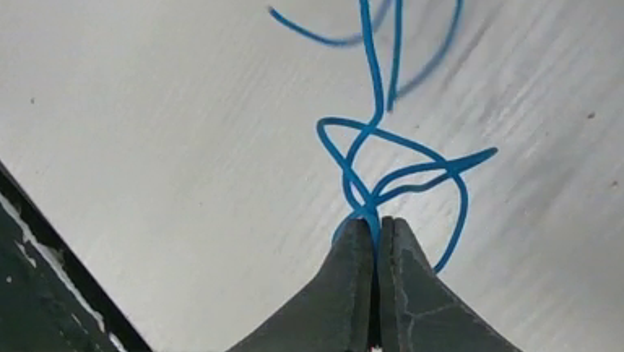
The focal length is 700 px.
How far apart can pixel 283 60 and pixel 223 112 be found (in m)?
0.031

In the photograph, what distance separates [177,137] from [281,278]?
6.8 cm

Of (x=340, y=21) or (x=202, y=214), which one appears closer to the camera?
(x=340, y=21)

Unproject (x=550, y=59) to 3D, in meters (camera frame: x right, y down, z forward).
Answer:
(0.071, -0.035, 0.201)

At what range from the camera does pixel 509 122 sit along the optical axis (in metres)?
0.208

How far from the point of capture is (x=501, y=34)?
0.683ft

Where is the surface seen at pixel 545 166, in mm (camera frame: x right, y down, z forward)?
(69, -3, 202)

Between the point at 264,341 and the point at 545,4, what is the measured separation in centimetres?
15.5

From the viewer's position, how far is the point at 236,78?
0.845 feet

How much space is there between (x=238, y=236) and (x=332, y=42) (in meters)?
0.078

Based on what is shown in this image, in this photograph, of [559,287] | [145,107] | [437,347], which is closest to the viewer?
[437,347]

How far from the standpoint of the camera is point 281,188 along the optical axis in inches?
9.80

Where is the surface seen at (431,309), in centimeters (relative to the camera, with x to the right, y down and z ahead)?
(1.6, 1.8, 9.2)

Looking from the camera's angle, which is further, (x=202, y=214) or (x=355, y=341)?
(x=202, y=214)

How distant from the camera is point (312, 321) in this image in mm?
90

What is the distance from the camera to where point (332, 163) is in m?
0.239

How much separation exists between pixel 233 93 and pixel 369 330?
17.9 cm

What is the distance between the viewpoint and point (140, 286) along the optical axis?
0.928ft

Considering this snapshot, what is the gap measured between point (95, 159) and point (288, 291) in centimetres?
10.2

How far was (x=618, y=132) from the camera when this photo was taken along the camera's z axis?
0.629 feet

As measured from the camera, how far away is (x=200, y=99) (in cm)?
26.6

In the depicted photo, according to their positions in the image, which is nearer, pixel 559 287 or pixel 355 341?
pixel 355 341

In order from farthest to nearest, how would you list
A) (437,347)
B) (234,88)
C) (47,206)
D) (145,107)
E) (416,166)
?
(47,206), (145,107), (234,88), (416,166), (437,347)
